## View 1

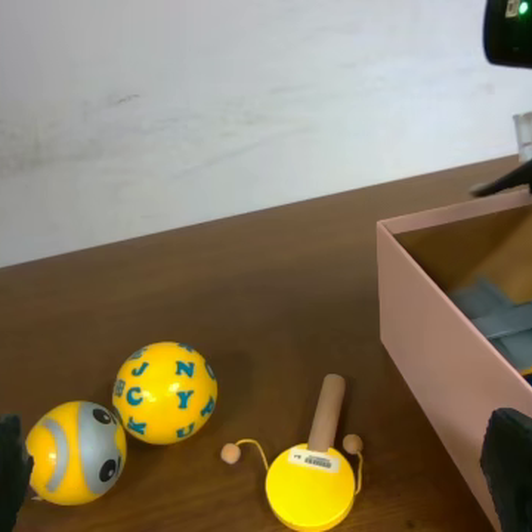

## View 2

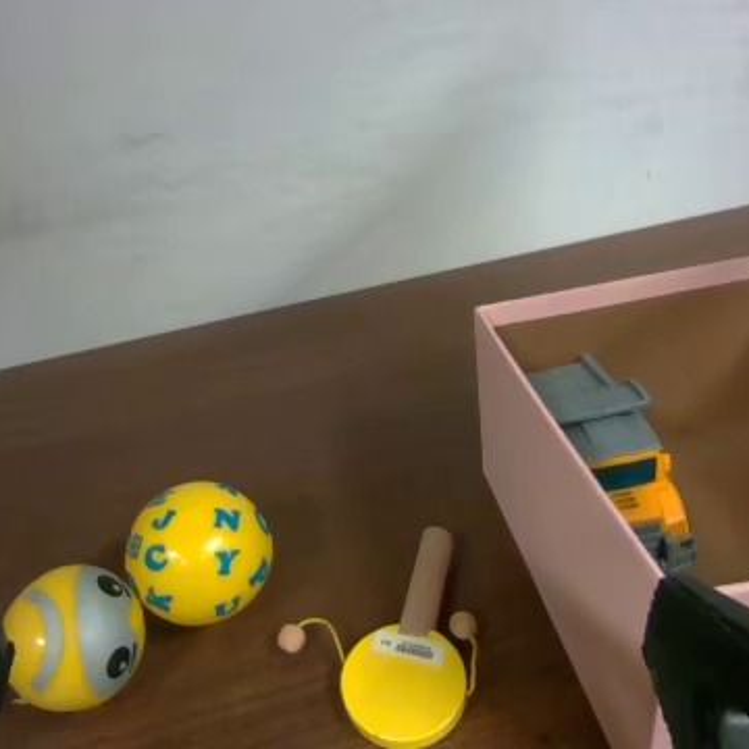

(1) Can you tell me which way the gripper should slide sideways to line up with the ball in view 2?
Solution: left
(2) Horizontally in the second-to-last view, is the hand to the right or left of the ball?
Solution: right
